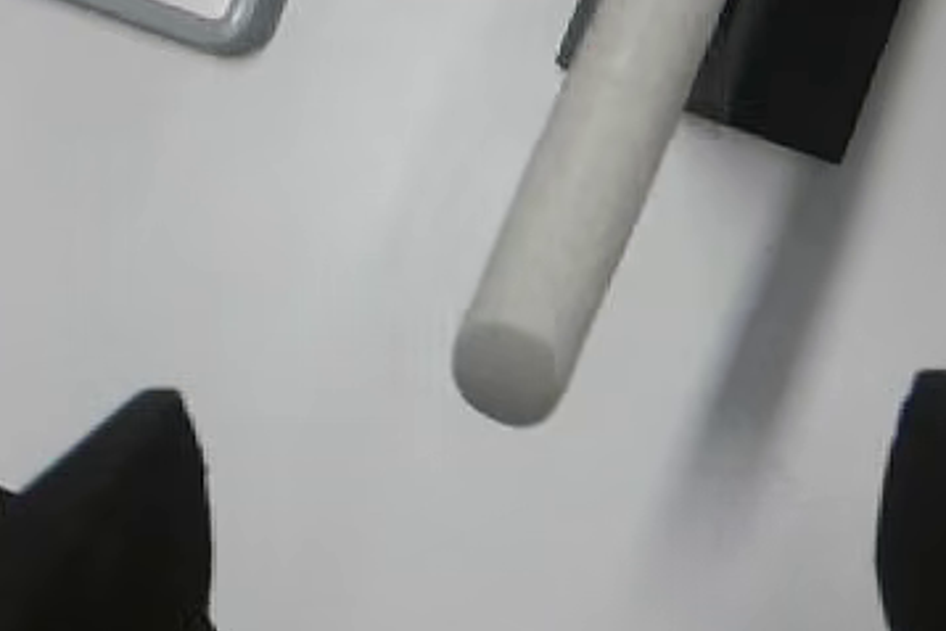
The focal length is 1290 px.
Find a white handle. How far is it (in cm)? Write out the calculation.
Pixel: (593, 167)
Opposite edges: (598, 9), (700, 51)
Size in pixels = √((700 − 598)² + (51 − 9)²) = 110 px
Actual size ≈ 1.7 cm
Distance from the camera = focal length × actual size / size in pixels = 1290 × 1.7 / 110 = 19.9 cm
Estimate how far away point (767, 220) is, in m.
0.340
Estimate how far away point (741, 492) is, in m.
0.336
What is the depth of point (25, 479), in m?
0.360
